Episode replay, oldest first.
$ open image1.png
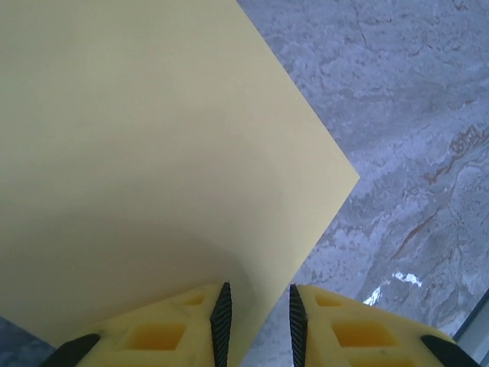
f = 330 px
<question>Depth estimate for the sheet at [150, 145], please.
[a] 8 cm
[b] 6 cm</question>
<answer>[a] 8 cm</answer>
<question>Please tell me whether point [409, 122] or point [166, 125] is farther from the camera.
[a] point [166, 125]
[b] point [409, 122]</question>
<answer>[b] point [409, 122]</answer>
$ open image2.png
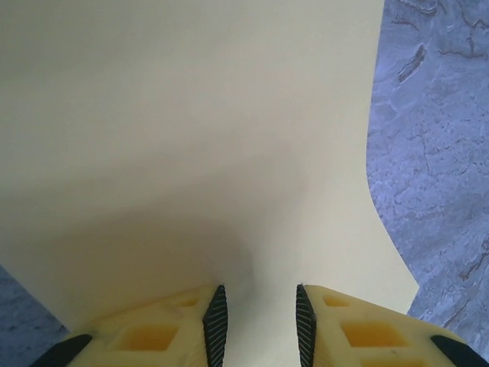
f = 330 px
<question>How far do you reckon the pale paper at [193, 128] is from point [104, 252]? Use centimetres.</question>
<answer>4 cm</answer>
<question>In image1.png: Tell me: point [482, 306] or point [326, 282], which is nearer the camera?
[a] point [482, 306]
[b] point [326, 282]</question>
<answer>[b] point [326, 282]</answer>
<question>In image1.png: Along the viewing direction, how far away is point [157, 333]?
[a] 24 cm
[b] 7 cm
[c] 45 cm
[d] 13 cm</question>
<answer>[b] 7 cm</answer>
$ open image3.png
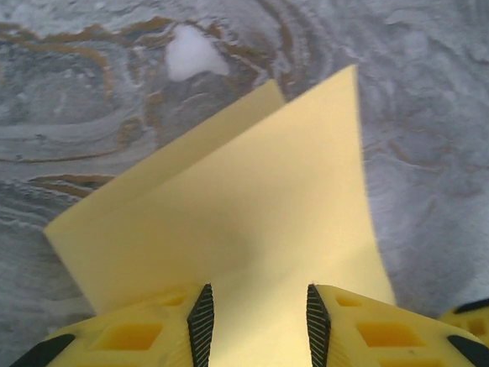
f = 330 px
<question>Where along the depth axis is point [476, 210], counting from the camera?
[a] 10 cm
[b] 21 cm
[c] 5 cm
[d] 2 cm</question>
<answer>[b] 21 cm</answer>
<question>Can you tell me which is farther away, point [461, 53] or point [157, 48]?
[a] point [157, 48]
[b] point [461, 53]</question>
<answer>[b] point [461, 53]</answer>
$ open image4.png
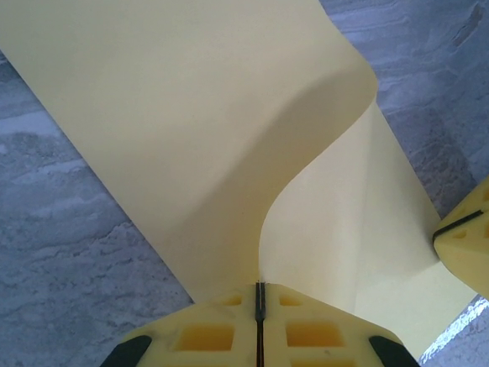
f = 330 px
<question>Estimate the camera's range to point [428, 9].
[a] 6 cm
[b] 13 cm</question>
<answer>[b] 13 cm</answer>
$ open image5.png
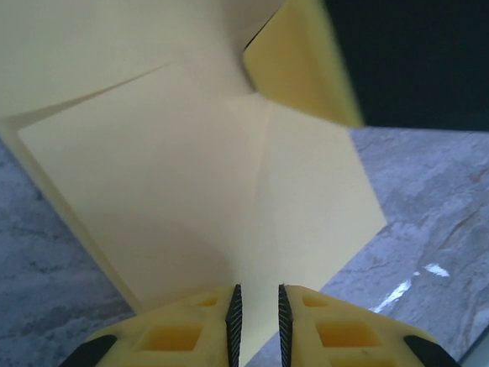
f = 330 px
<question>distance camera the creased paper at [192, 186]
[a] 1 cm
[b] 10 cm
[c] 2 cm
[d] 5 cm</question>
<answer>[b] 10 cm</answer>
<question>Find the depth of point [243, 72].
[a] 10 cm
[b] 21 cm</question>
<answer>[a] 10 cm</answer>
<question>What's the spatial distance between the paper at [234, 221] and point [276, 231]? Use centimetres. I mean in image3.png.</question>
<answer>2 cm</answer>
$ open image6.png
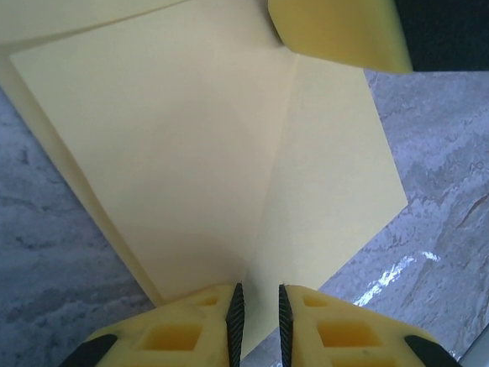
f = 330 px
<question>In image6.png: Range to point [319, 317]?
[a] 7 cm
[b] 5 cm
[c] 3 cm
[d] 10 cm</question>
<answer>[a] 7 cm</answer>
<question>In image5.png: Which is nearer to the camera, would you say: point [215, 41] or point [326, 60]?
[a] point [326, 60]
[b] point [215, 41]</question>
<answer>[a] point [326, 60]</answer>
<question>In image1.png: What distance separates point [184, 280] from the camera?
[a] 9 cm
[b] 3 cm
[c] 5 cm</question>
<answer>[a] 9 cm</answer>
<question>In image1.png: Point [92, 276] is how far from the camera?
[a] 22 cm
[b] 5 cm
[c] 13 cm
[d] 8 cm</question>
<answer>[d] 8 cm</answer>
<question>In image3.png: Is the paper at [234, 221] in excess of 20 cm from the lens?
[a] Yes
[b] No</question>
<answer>[b] No</answer>
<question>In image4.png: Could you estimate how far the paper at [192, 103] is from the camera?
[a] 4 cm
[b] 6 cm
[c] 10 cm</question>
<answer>[c] 10 cm</answer>
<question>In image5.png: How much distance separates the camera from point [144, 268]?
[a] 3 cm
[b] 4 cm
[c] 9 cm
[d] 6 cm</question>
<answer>[c] 9 cm</answer>
